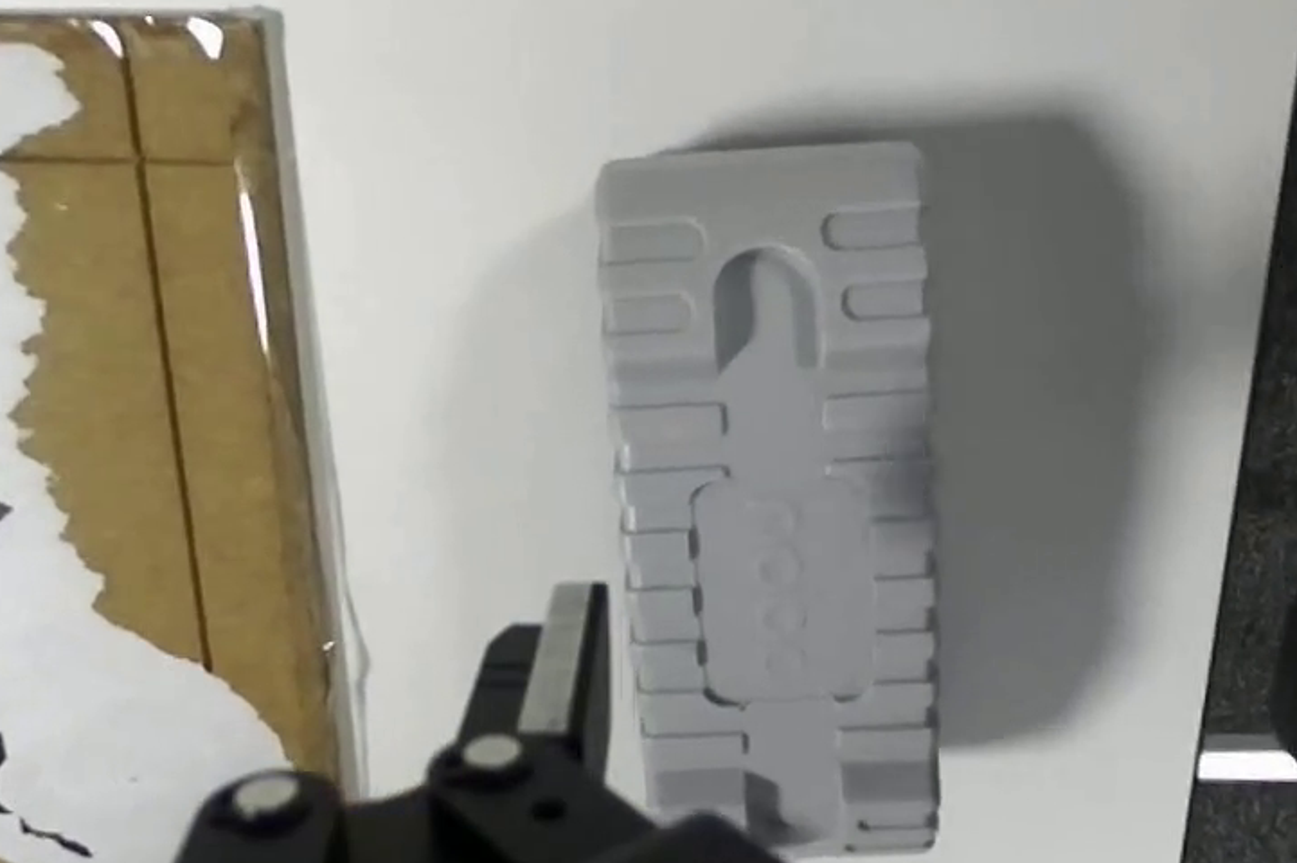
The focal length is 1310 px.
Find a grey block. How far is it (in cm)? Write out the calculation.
Location: (765, 265)
Edge pixels: (621, 511), (928, 494)
Apparent span = √((928 − 621)² + (511 − 494)²) = 307 px
Physical span ≈ 4.8 cm
Distance = focal length × physical span ÷ apparent span = 1310 × 4.8 ÷ 307 = 20.5 cm
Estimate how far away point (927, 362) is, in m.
0.200
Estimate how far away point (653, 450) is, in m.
0.205
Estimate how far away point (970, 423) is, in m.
0.260
